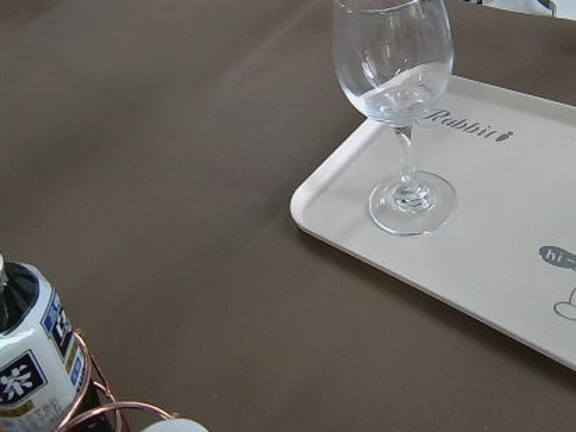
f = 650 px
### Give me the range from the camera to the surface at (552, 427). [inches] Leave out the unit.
15.5

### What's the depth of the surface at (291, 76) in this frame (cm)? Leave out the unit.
69.1

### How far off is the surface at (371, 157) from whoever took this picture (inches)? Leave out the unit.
22.8

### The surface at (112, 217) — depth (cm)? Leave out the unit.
60.3

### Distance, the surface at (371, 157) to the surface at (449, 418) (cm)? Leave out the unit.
24.5

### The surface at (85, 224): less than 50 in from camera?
Yes.

